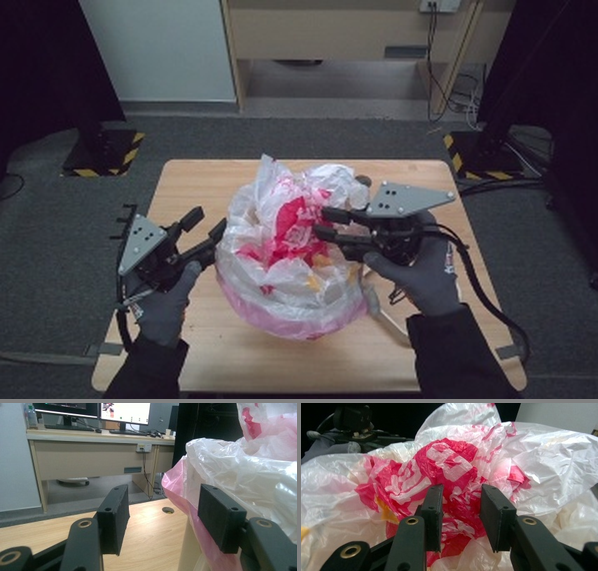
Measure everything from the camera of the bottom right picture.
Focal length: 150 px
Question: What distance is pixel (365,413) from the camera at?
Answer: 22.9 centimeters.

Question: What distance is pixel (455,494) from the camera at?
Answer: 9.5 centimeters.

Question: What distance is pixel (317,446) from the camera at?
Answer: 21.9 centimeters.

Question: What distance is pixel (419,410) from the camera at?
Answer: 125.4 centimeters.

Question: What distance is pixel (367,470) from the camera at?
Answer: 14.6 centimeters.

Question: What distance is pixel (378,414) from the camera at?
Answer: 109.8 centimeters.

